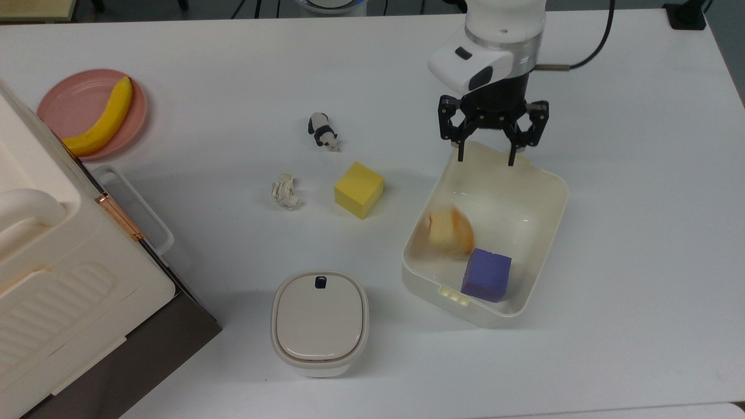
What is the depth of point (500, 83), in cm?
60.7
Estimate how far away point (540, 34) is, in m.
0.570
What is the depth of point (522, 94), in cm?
63.5
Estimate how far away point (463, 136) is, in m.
0.715
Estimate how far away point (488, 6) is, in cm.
53.7
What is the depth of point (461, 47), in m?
0.578
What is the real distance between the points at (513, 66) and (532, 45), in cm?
3.0
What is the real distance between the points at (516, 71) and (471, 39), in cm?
6.2
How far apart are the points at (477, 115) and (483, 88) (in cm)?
5.8
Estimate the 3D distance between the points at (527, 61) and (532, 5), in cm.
6.8
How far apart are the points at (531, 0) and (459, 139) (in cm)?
23.1
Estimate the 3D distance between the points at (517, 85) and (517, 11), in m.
0.102
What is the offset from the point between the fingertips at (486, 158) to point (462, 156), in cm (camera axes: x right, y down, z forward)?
-3.6, -0.2, -0.9
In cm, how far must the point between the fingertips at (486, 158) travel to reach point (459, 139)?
6.1
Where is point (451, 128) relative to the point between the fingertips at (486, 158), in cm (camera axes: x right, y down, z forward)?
-5.6, -3.9, -3.3
